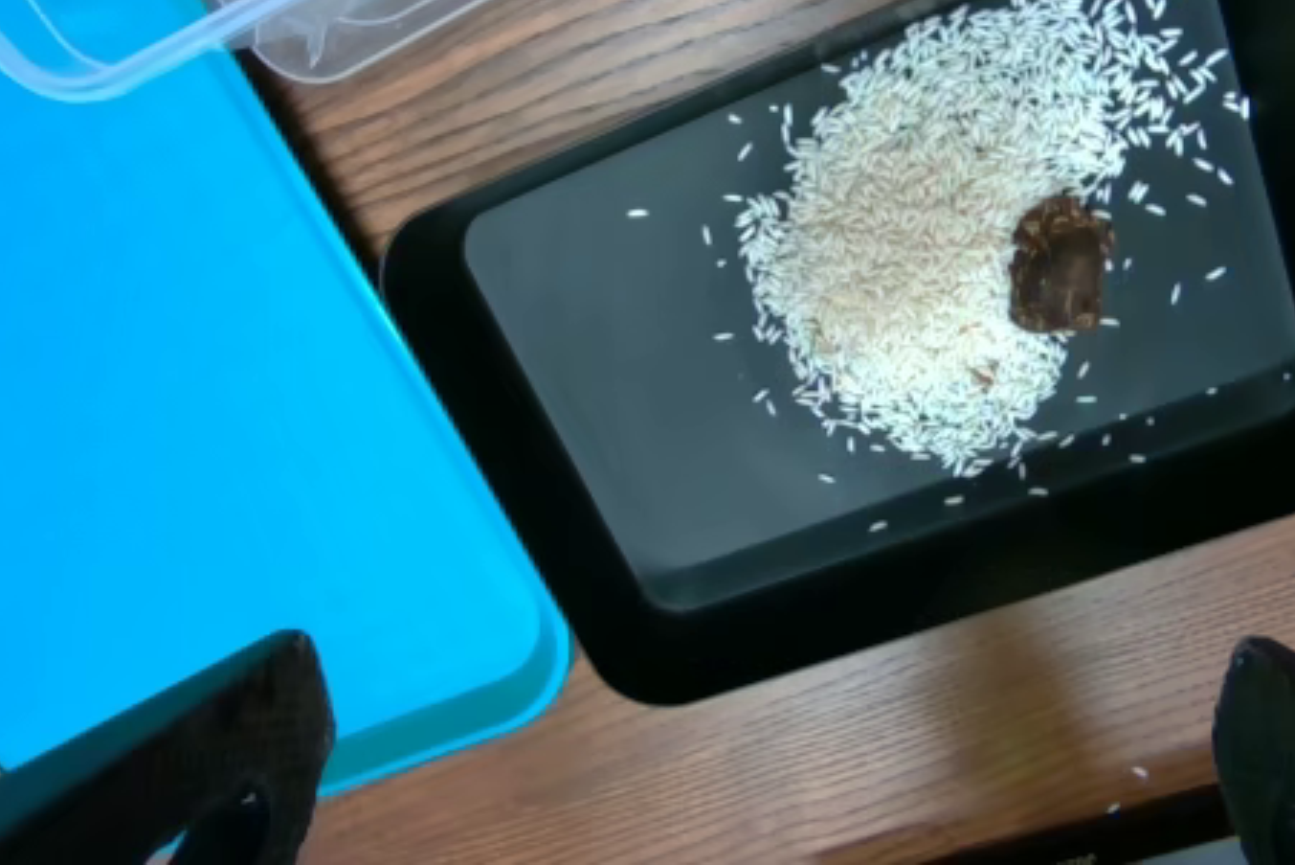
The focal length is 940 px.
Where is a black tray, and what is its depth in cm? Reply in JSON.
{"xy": [733, 567], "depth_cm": 34.9}
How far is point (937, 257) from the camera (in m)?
0.300
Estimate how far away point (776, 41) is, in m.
0.286
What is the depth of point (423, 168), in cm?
30.4
